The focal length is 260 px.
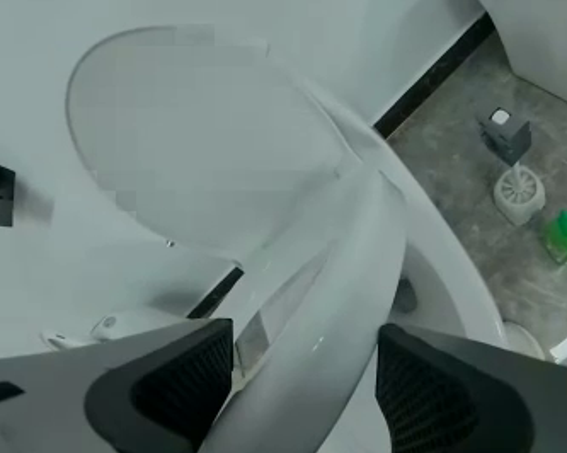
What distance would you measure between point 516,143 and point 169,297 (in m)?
1.426

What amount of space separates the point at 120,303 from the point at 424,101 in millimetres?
1633

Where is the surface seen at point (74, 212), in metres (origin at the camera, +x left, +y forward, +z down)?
(0.700, 0.739, -0.032)

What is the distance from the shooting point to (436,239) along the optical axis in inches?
11.13

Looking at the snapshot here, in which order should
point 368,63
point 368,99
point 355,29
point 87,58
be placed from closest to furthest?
point 87,58, point 355,29, point 368,63, point 368,99

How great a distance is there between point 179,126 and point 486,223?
0.699m

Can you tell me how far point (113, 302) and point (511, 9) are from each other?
1816mm

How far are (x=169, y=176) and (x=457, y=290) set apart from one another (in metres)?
0.426

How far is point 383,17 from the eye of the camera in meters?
0.514

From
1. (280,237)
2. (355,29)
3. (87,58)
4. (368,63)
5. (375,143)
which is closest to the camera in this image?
(87,58)

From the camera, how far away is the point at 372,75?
64.1 centimetres

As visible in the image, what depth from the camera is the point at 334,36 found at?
53.9 centimetres

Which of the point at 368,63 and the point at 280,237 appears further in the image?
the point at 368,63

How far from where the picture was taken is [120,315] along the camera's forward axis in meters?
0.914

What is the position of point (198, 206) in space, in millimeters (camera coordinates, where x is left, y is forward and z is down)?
(144, 426, -32)

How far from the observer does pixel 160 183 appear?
0.391 m

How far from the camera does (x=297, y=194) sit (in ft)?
1.419

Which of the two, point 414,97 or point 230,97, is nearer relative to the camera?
point 230,97

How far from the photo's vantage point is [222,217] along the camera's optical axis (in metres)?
0.444

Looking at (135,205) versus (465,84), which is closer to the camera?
(135,205)

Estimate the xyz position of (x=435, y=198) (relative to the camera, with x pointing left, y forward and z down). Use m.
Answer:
(-0.431, 0.660, -0.074)

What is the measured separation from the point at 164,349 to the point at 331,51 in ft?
2.340

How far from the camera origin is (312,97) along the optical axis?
0.320m
